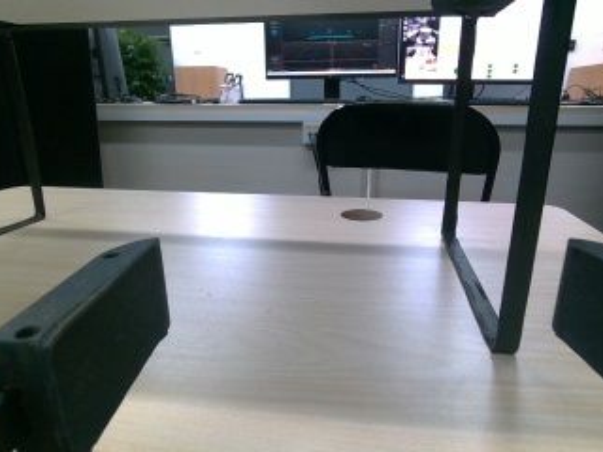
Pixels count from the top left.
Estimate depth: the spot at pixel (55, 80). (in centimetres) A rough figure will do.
140 centimetres
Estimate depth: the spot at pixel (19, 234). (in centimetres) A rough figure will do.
46 centimetres
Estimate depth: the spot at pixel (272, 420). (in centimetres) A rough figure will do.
18 centimetres
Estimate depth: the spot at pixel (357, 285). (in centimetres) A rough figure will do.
32 centimetres
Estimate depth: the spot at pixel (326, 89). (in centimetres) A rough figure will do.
194 centimetres
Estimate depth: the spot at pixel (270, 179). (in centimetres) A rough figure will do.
167 centimetres
